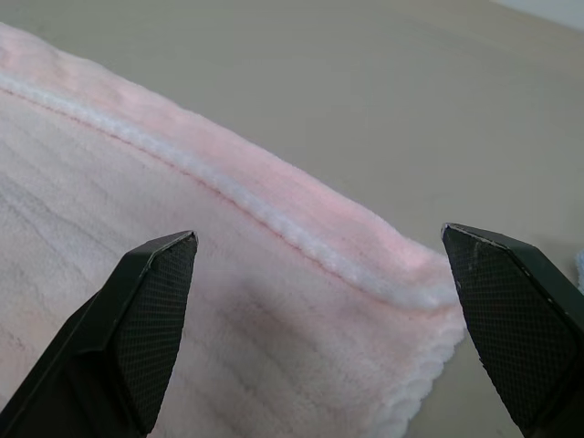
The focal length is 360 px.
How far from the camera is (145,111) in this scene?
20.4 cm

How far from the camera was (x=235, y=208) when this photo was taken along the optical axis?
164mm

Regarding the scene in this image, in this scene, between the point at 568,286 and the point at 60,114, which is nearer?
the point at 568,286

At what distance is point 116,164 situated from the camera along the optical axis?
176 mm

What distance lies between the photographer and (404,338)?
0.421 ft

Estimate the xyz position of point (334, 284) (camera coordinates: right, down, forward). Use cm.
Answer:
(1.8, 2.6, 14.1)

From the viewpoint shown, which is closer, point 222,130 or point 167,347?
point 167,347

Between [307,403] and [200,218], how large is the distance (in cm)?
8.6

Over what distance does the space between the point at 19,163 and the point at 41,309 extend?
8.1 cm

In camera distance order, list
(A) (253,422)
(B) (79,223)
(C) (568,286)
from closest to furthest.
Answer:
1. (C) (568,286)
2. (A) (253,422)
3. (B) (79,223)

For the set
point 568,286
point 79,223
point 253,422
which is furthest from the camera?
point 79,223

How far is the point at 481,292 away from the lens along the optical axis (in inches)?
3.22

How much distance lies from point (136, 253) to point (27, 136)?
0.152 m

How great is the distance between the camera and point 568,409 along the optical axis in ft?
0.202

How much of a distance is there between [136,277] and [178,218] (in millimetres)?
90

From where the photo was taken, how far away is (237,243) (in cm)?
15.0

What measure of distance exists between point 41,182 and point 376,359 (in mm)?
163

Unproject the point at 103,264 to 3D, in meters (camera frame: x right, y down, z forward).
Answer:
(-0.071, 0.018, 0.138)

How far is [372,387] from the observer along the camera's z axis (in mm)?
117

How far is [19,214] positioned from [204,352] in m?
0.104

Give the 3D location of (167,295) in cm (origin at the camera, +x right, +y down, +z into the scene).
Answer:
(-2.7, 1.7, 8.0)

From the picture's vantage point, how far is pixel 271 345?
0.406 ft

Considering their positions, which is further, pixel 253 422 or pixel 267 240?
pixel 267 240
